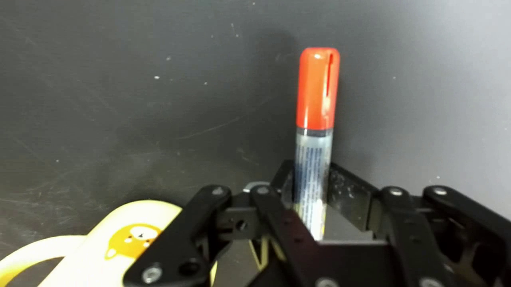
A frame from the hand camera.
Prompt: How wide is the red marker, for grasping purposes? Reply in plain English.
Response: Close to 0.018 metres.

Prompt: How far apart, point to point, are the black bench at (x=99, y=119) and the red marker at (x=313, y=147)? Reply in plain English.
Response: Straight line: 0.132 metres.

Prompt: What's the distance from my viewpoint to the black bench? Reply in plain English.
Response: Roughly 0.182 metres.

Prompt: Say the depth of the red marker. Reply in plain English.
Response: Its depth is about 0.145 metres.

